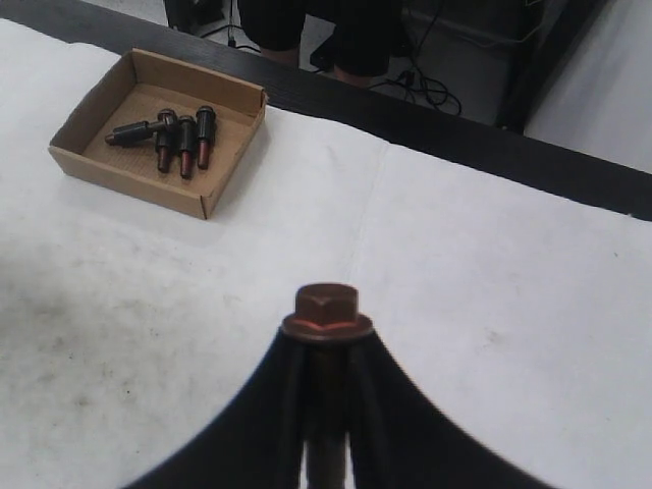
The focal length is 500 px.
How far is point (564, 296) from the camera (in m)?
0.480
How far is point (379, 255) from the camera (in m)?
0.484
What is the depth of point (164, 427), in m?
0.384
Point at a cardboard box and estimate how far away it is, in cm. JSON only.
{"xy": [146, 82], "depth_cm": 56.5}
